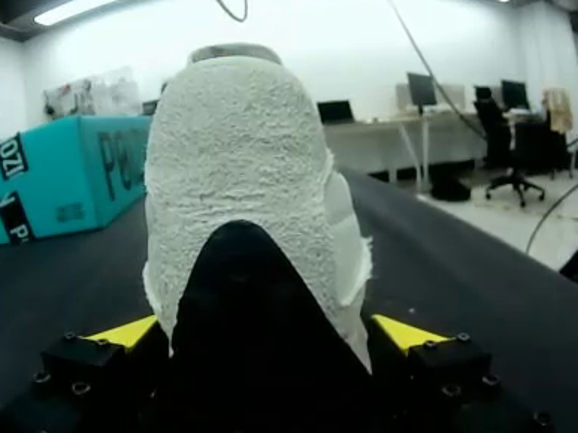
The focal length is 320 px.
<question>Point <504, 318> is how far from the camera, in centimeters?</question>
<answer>It's 13.2 centimeters away.</answer>
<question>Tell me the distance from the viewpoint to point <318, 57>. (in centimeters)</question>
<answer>Its depth is about 295.9 centimeters.</answer>
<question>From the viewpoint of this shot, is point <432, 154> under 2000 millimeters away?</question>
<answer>no</answer>
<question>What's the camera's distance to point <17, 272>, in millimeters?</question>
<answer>Depth: 247 millimeters.</answer>
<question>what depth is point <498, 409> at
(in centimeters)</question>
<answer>About 4.8 centimeters.</answer>
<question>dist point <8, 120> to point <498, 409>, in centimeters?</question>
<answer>Straight line: 392.4 centimeters.</answer>
